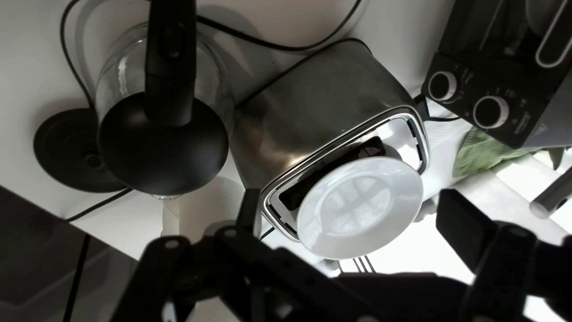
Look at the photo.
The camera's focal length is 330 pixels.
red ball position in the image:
Red ball not found.
